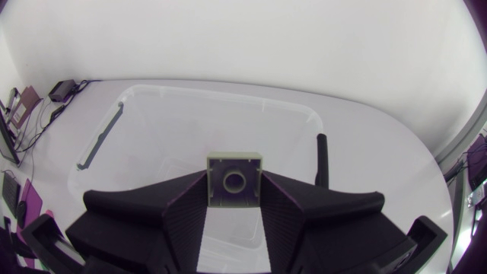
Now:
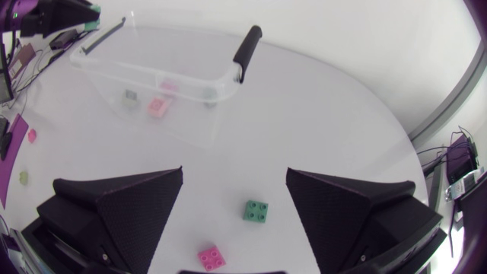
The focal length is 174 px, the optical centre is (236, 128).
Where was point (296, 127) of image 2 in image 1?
hidden
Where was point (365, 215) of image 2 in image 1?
on the gripper
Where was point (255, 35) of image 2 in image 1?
[326, 160]
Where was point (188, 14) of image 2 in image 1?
[211, 99]
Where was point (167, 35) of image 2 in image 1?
[185, 122]
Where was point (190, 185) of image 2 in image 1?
out of view
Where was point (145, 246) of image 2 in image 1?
on the gripper
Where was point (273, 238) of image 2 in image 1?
out of view
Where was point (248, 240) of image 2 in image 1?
out of view
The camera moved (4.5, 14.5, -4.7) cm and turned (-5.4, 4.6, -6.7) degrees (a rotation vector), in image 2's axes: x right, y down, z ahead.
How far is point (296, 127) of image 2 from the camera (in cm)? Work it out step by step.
Same point in image 1: hidden, so can't triangulate
Depth by eye ≈ 35.6 cm
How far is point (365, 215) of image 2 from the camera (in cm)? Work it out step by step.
Same point in image 1: it moves with the camera, so can't triangulate
Depth by eye ≈ 3.8 cm
